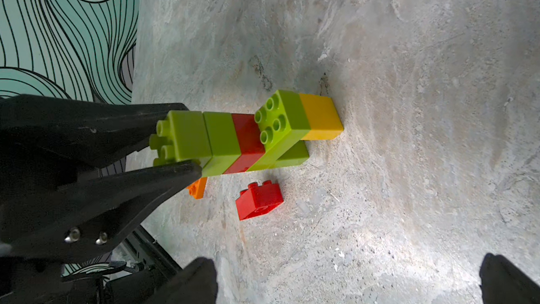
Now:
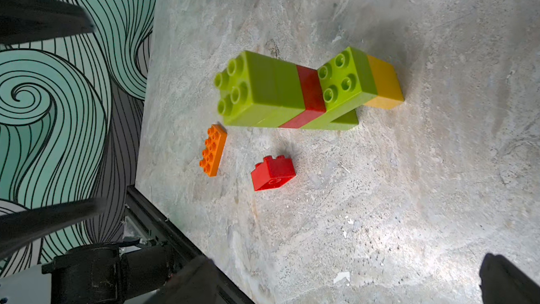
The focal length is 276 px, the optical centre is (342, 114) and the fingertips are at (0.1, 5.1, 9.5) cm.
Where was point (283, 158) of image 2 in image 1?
[270, 183]
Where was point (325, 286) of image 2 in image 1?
out of view
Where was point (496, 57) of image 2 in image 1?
[492, 82]
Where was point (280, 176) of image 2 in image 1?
[266, 204]
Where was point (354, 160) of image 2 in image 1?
[343, 188]
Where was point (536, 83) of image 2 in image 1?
[537, 113]
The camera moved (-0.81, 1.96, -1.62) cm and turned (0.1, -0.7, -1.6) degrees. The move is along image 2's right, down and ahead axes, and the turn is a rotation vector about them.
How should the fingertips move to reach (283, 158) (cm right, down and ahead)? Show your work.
In image 1: (270, 183)
Lens distortion: small
With the camera's turn undone = (270, 183) rotated by (-0.1, 0.7, 1.6) degrees = (272, 181)
Parallax in y = 181 - 158 = 23 px
Pixels from centre = 181 - 114 = 67 px
Depth = (focal length · move down - pixels from centre · move ahead) / parallax = (276 · 1.96 - 67 · (-1.62)) / 23 = (540.96 - (-108.54)) / 23 = 649.5 / 23 = 28.2 cm
Right of the camera ≈ -6.0 cm
Down from the camera ≈ 4.2 cm
From the fingertips = (right, down, depth) - fingertips = (-6.0, 4.2, 28.2) - (0.1, 5.1, 9.5) = (-6.1, -0.9, 18.7) cm
Is that point where the fingertips would close? no
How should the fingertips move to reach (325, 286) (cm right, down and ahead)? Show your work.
In image 1: out of view, so can't triangulate
Estimated depth ≈ 25.6 cm
Right of the camera ≈ -1.7 cm
Down from the camera ≈ 14.9 cm
From the fingertips = (right, down, depth) - fingertips = (-1.7, 14.9, 25.6) - (0.1, 5.1, 9.5) = (-1.8, 9.8, 16.1) cm
Is that point where the fingertips would close? no
